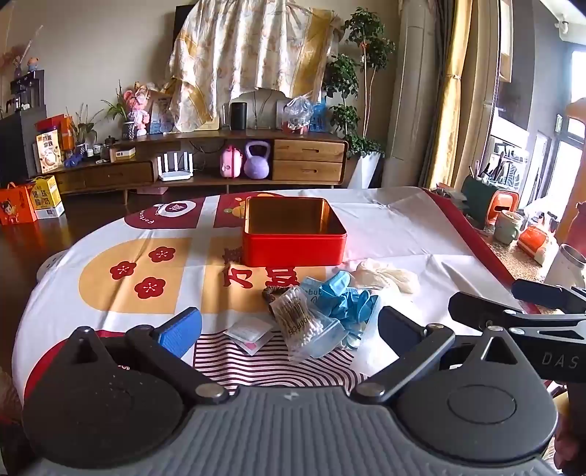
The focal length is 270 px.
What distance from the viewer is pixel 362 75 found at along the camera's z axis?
1.702 meters

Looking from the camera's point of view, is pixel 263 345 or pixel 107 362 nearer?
pixel 107 362

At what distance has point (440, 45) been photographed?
135.1 centimetres

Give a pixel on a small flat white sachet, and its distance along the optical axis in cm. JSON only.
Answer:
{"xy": [248, 331], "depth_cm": 33.7}

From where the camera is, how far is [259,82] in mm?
1695

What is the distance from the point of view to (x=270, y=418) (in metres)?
0.050

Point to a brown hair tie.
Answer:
[270,294]

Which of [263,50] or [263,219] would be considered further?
[263,50]

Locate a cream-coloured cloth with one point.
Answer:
(388,276)

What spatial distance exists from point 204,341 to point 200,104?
1879 mm

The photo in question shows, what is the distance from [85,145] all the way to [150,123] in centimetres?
61.4

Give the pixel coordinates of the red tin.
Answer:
(293, 234)

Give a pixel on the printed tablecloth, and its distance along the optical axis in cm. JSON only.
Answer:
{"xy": [120, 234], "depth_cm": 54.2}

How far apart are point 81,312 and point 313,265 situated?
414 millimetres

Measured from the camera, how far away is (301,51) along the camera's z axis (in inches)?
65.27

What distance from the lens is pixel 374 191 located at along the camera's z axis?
0.879 m

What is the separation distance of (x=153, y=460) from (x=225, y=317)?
0.351 metres

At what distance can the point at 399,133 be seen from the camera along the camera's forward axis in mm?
1856

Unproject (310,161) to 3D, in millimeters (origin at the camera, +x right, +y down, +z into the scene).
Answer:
(144, -577, 1868)

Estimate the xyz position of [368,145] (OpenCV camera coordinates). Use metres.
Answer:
(0.588, -0.729, 1.890)

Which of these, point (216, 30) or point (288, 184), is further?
point (288, 184)

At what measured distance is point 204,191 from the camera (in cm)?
200.9
